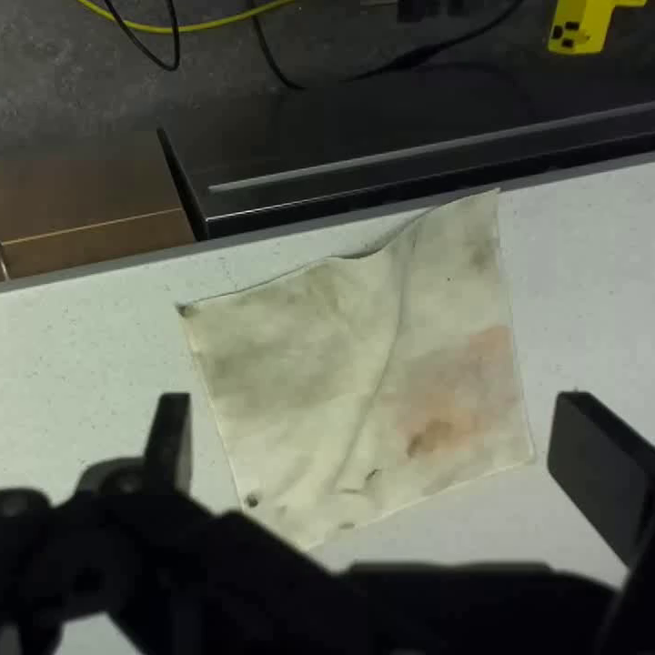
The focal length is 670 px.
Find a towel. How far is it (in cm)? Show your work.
Pixel: (356, 353)
Edge pixels: (221, 436), (510, 324)
Size in the image = √((510 − 221)² + (436 − 324)²) = 310 px
Physical size ≈ 27.4 cm
Distance from the camera = focal length × physical size ÷ size in the image = 670 × 27.4 ÷ 310 = 59.2 cm
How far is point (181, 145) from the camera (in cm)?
95.8
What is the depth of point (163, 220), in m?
0.674
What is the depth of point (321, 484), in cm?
63.5
